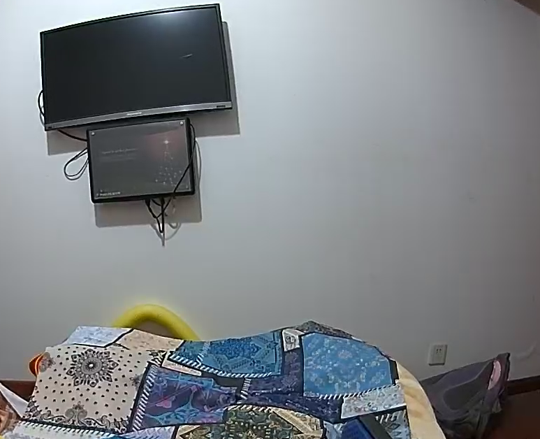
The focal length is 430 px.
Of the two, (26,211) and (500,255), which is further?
(500,255)

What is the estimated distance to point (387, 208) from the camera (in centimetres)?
172.3

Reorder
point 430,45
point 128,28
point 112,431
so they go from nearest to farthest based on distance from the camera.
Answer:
point 112,431 < point 128,28 < point 430,45

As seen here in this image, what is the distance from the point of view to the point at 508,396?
183.5cm

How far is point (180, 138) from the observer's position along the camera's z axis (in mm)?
1558

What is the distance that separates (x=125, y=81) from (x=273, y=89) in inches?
22.33

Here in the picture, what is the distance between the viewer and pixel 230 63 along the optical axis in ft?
5.384

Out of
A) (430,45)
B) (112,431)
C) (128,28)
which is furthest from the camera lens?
(430,45)

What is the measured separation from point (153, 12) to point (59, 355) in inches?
53.18

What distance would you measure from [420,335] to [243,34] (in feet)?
4.688

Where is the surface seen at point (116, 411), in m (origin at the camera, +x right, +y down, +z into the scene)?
(-0.277, 0.355, 0.706)

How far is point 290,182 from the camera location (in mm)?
1682

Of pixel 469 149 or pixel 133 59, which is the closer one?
pixel 133 59

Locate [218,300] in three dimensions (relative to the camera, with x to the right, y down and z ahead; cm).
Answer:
(-20.3, 31.8, 167.8)

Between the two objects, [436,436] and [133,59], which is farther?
[133,59]

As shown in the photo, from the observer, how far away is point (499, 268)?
1.791 meters

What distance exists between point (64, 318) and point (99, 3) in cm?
137.2

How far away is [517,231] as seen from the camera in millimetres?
1792

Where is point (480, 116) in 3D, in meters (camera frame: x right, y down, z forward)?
(0.971, -0.490, 1.752)

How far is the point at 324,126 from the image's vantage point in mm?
1685

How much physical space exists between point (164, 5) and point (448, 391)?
1.904 meters

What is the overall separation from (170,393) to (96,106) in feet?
3.857

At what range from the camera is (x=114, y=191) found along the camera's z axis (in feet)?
5.062
